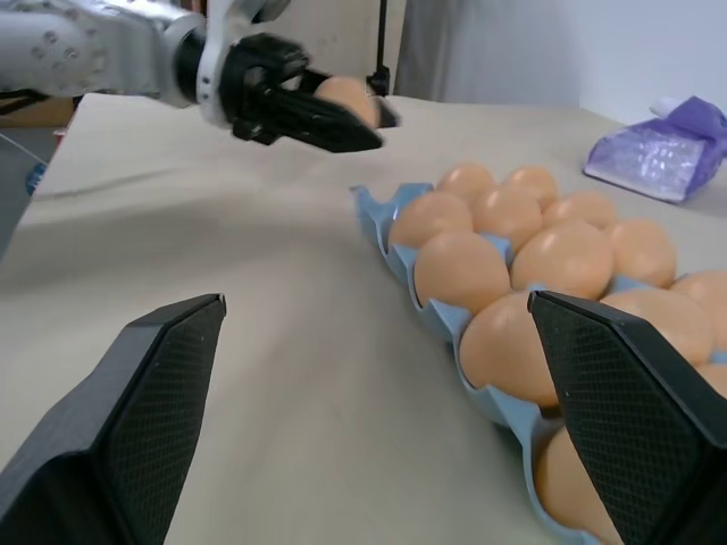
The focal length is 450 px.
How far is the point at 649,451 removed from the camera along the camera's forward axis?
6.4 centimetres

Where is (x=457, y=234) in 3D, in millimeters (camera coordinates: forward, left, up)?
(208, -47, 17)

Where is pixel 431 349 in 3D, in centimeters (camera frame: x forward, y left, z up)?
(21.5, -3.6, -3.7)

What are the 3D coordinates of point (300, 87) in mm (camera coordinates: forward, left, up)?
(289, 36, 119)

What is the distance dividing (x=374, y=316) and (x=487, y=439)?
0.085m

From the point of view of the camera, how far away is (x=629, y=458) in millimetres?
68

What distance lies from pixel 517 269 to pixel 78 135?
0.418m

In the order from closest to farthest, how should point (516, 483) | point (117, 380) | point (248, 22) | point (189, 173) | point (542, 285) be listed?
1. point (117, 380)
2. point (516, 483)
3. point (542, 285)
4. point (248, 22)
5. point (189, 173)

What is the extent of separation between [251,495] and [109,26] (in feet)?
0.866

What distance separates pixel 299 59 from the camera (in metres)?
0.273

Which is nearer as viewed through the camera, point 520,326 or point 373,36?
point 520,326

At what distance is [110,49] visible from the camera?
0.861 ft

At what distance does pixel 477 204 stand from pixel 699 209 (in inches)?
12.23

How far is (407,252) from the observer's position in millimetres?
224

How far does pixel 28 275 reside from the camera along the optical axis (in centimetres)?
23.4

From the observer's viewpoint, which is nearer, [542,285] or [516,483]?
[516,483]

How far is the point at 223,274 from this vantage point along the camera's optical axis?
9.91 inches

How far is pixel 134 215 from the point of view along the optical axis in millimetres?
301

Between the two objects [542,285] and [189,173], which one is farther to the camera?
[189,173]

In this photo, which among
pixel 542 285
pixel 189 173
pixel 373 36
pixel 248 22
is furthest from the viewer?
pixel 373 36

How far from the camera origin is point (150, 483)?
0.066 metres

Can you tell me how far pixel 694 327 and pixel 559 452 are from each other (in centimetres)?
8.4

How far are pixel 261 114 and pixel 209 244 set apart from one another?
0.280 feet
